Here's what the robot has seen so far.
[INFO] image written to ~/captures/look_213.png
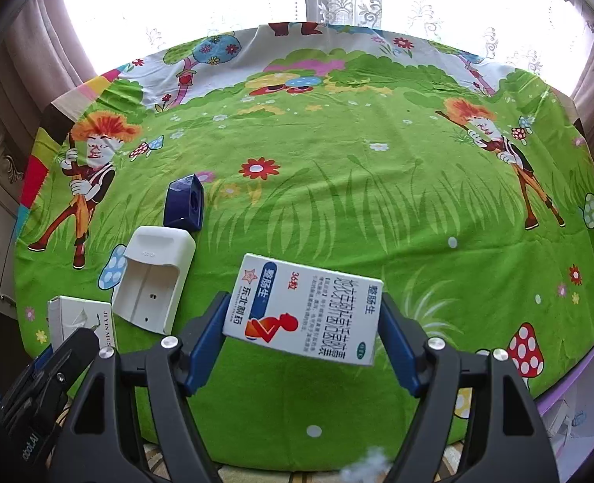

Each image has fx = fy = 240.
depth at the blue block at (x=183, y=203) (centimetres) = 18.2
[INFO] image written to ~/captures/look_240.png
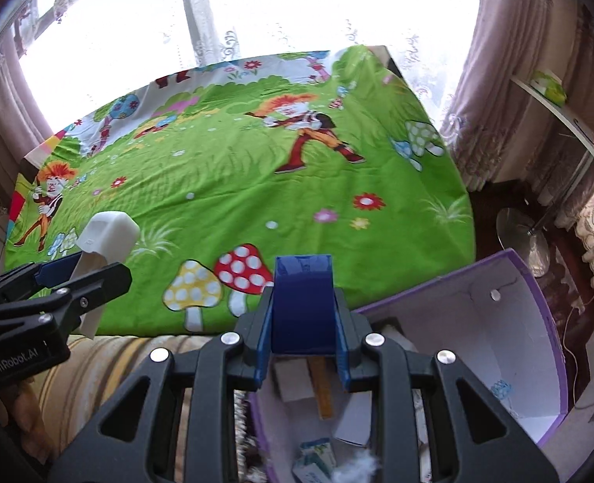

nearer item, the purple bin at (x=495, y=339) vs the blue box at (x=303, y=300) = blue box
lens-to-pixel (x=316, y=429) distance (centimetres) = 20.4
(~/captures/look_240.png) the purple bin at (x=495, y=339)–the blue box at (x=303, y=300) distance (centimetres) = 32.1
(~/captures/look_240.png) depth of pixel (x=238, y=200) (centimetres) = 26.7
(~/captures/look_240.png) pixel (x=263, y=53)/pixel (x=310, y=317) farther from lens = pixel (x=263, y=53)
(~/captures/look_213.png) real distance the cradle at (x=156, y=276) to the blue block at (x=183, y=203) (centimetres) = 6.6
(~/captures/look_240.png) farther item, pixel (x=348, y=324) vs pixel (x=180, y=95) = pixel (x=180, y=95)
